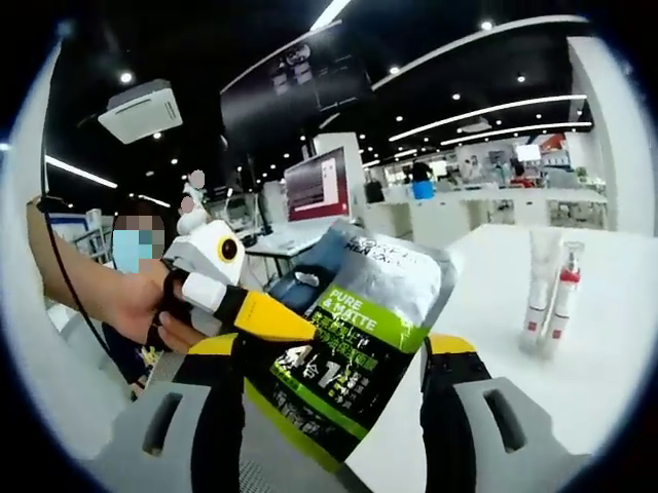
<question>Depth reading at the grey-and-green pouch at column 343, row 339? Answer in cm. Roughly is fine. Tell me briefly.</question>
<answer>Depth: 12 cm.</answer>
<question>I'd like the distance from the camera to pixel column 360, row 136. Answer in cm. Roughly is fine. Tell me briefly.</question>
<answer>503 cm from the camera.</answer>
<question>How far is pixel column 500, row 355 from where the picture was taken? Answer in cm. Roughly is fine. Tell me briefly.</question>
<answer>Roughly 23 cm.</answer>
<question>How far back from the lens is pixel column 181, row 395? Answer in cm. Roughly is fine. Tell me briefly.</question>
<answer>About 5 cm from the camera.</answer>
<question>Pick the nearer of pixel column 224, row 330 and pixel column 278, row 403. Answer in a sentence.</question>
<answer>Pretty sure it's pixel column 278, row 403.</answer>
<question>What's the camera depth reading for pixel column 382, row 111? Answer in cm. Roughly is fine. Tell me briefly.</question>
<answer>Around 387 cm.</answer>
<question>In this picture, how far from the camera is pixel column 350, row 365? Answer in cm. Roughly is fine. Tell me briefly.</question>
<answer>About 11 cm from the camera.</answer>
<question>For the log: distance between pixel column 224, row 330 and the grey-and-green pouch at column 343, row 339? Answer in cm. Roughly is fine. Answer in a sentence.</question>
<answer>I get 9 cm.</answer>
